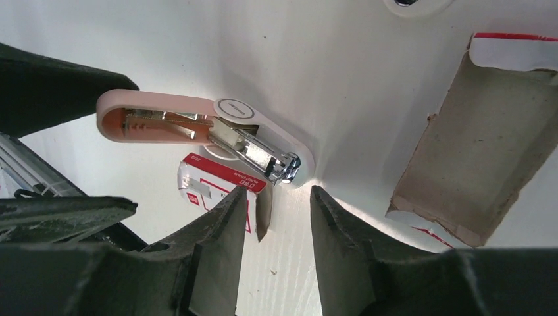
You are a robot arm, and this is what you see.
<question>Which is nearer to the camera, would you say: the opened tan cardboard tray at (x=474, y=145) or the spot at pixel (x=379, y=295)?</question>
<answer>spot at pixel (x=379, y=295)</answer>
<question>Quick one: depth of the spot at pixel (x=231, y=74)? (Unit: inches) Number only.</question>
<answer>6.6</answer>
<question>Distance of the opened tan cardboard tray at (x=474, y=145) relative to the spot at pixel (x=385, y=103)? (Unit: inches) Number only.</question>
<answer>1.5</answer>
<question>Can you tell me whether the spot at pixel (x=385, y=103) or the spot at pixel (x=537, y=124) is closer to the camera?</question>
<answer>spot at pixel (x=537, y=124)</answer>
